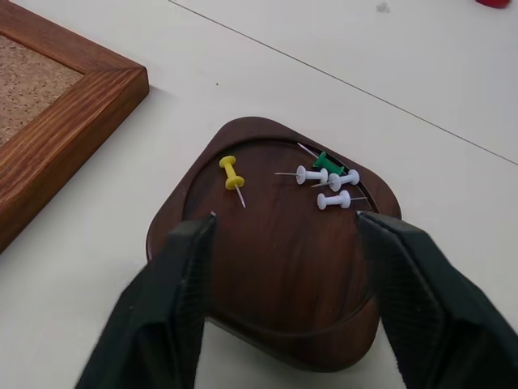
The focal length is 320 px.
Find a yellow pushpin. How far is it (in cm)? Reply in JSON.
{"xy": [235, 181], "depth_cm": 15.3}
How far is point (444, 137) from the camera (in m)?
0.215
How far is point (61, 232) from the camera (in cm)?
13.9
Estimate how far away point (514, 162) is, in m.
0.217
